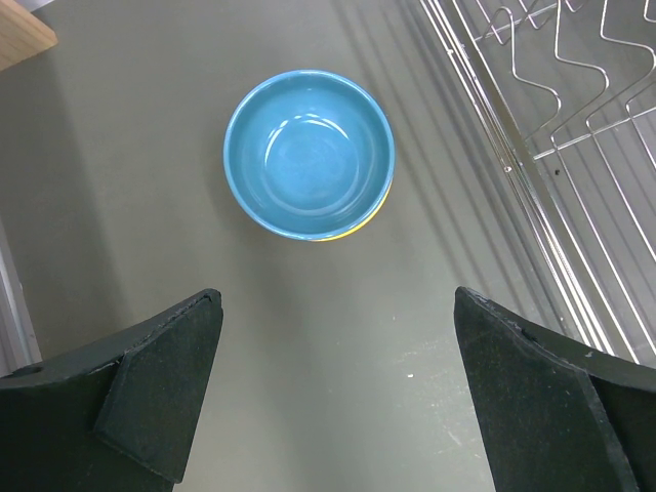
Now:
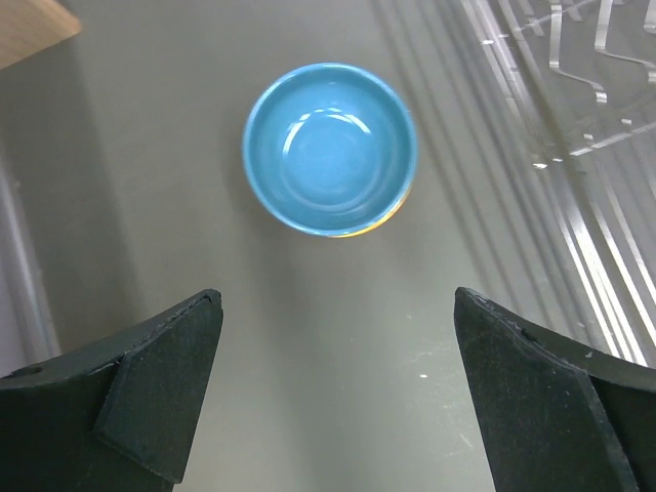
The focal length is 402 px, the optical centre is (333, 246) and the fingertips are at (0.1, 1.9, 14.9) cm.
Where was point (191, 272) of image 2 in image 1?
[176, 280]
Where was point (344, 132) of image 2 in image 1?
[323, 137]
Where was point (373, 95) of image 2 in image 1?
[350, 100]
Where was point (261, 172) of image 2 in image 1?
[242, 179]
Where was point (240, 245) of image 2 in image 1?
[225, 252]
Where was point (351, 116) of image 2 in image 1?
[329, 121]
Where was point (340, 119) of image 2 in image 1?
[319, 124]
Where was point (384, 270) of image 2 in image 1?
[368, 273]
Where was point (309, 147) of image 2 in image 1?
[289, 153]
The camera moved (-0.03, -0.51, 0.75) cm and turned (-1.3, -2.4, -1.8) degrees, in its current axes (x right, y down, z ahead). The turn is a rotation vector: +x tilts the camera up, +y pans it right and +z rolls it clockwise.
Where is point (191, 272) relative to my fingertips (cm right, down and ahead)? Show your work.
In image 1: (176, 280)
Lens distortion: small
Without the rotation = (176, 280) rotated by (1.3, 2.4, 1.8) degrees = (194, 266)
Shift in y = 266 - 272 = -6 px, too small to triangulate
Depth by eye ≈ 36.6 cm
Right of the camera = (x - centre x) × depth / focal length = (191 - 333) × 36.6 / 402 = -12.9 cm
Down from the camera = (y - centre y) × depth / focal length = (272 - 246) × 36.6 / 402 = 2.4 cm
From the fingertips = (right, down, depth) - fingertips = (-12.9, 2.4, 36.6) - (0.1, 1.9, 14.9) = (-13.0, 0.5, 21.7) cm
Between the fingers? no
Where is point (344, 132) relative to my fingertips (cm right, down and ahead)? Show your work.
In image 1: (323, 137)
Lens distortion: small
Without the rotation = (323, 137) rotated by (1.3, 2.4, 1.8) degrees = (343, 127)
Shift in y = 127 - 132 = -5 px, too small to triangulate
Depth by eye ≈ 30.5 cm
Right of the camera = (x - centre x) × depth / focal length = (344 - 333) × 30.5 / 402 = 0.8 cm
Down from the camera = (y - centre y) × depth / focal length = (132 - 246) × 30.5 / 402 = -8.6 cm
From the fingertips = (right, down, depth) - fingertips = (0.8, -8.6, 30.5) - (0.1, 1.9, 14.9) = (0.7, -10.5, 15.6) cm
Between the fingers? no
